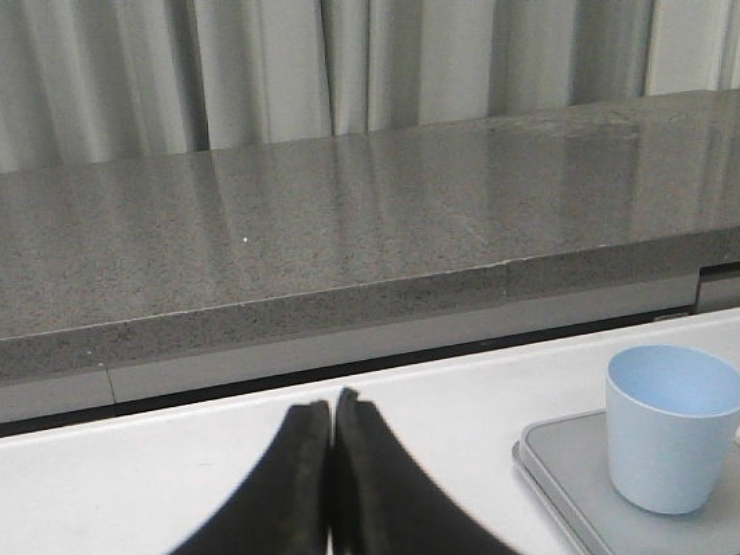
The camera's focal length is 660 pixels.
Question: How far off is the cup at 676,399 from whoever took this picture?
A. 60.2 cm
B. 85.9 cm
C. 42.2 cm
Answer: C.

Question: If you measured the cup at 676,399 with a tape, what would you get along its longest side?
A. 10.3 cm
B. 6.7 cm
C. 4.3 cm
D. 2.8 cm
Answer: A.

